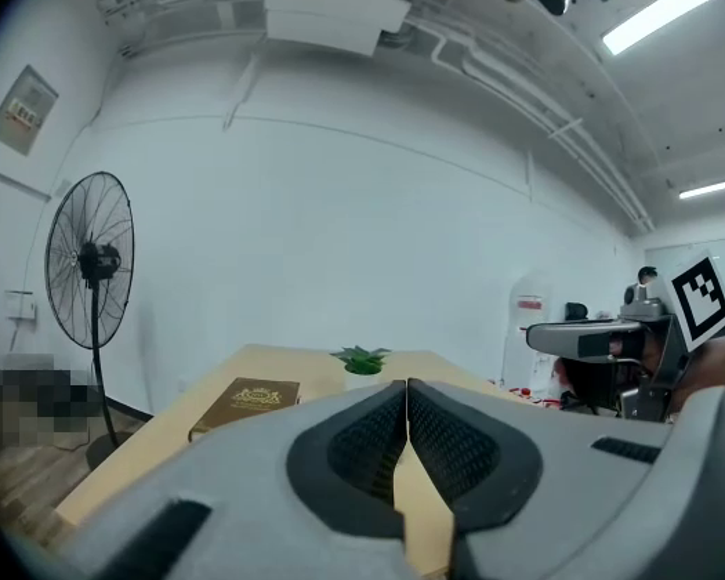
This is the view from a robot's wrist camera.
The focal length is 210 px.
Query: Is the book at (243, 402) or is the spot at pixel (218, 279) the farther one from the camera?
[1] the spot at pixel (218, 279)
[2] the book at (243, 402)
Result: [1]
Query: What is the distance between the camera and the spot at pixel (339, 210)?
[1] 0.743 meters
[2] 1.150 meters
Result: [2]
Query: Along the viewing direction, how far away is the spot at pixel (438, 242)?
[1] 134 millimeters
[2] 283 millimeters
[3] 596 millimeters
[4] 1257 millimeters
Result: [4]
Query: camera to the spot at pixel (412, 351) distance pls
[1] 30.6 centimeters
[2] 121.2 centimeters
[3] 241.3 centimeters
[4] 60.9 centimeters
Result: [2]
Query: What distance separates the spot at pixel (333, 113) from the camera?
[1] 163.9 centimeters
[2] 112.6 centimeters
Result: [2]
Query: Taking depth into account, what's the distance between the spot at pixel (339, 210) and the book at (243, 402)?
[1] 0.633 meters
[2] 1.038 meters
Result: [2]
